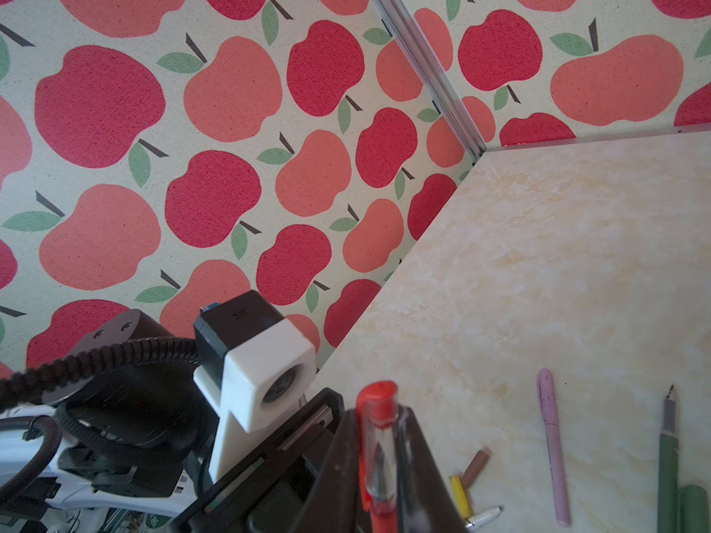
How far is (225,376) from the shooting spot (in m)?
0.126

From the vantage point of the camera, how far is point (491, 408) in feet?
1.237

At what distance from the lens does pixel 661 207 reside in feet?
1.168

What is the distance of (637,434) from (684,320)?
121 mm

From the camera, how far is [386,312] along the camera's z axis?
2.127ft

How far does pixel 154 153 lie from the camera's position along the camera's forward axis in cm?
54.8

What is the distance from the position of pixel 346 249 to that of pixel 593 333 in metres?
0.506

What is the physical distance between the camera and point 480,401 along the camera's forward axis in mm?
393

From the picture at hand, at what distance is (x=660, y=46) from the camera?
0.369 metres

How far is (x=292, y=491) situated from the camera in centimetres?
14.9

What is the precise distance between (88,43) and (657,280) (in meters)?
0.849

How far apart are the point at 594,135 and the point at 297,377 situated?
67.8 centimetres

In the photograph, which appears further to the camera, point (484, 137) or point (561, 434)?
point (484, 137)

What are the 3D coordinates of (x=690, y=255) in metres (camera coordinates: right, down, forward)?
(0.377, -0.012, 0.307)

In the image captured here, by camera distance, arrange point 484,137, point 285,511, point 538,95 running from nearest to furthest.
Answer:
point 285,511
point 538,95
point 484,137

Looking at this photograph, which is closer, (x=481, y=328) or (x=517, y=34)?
(x=481, y=328)

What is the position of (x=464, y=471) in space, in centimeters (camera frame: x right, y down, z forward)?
(13.2, 23.1, 36.1)

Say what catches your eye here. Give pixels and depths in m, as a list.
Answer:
- lilac pen (552,443): 0.304 m
